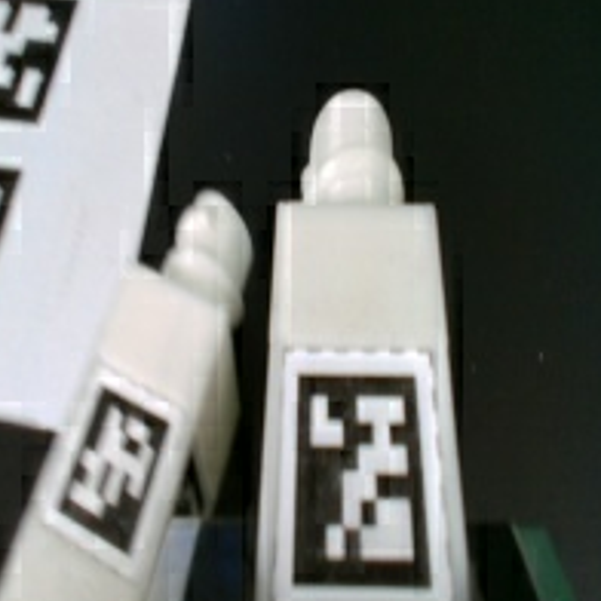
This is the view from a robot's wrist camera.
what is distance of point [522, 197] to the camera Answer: 7.4 inches
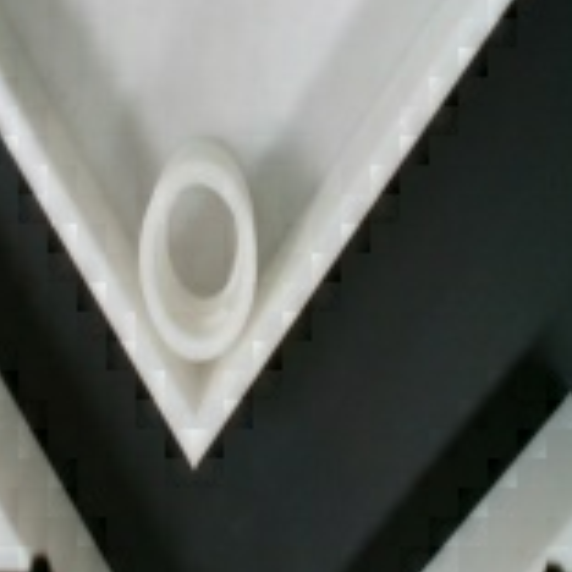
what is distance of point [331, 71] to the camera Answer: 7.1 inches
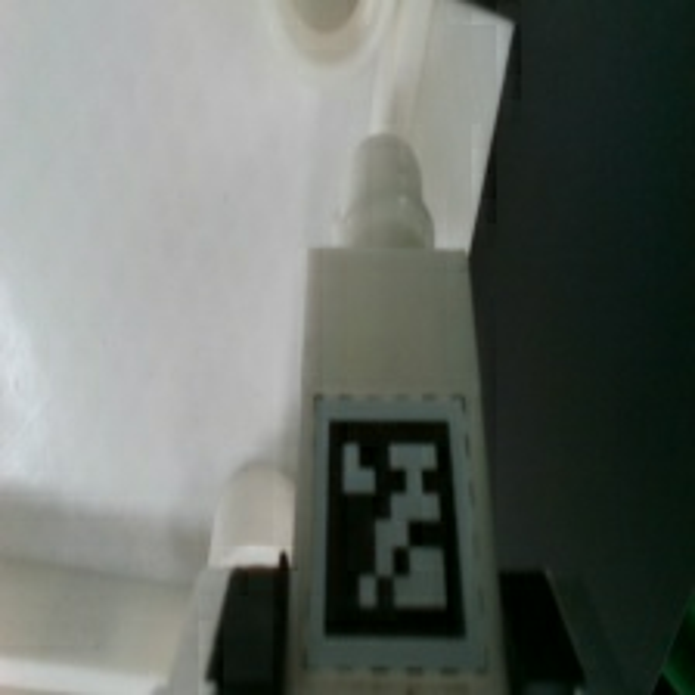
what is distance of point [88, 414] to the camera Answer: 6.4 inches
